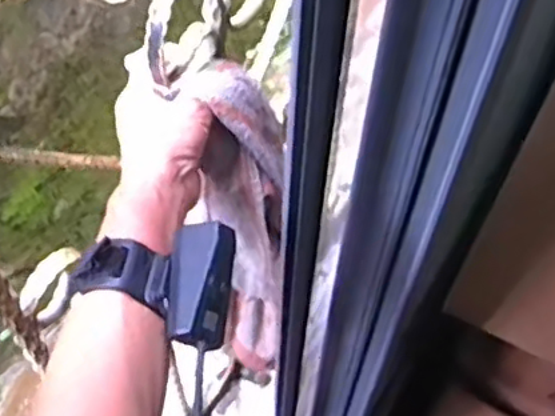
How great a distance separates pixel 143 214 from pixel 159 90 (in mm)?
112

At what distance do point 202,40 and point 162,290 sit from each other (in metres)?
0.212

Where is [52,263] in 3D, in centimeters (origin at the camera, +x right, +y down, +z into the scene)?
(-15.8, 3.9, 53.6)

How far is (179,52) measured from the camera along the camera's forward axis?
55.3cm

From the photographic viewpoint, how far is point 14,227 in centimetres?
188.2

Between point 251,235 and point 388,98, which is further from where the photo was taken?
point 251,235

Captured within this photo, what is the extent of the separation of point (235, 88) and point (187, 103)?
0.041 meters

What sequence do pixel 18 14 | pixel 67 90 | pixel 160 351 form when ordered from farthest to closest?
pixel 67 90 → pixel 18 14 → pixel 160 351

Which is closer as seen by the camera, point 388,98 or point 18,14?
point 388,98

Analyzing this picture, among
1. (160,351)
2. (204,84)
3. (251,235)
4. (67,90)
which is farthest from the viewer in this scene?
(67,90)

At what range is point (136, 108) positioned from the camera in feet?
1.768

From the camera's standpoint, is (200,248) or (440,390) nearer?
(200,248)

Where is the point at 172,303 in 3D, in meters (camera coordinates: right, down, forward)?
(-0.059, 0.054, 0.430)

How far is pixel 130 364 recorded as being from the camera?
1.342 feet

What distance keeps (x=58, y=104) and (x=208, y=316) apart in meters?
1.520

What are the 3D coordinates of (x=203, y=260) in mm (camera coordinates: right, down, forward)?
(-42, 30, 435)

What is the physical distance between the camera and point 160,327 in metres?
0.435

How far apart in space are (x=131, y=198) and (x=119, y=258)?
0.155 feet

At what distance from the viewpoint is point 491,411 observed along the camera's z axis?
125.9cm

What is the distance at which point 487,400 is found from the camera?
50.00 inches

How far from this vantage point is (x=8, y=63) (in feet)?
5.347

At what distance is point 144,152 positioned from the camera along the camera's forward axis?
0.505 m

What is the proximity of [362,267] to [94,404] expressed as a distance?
309 mm
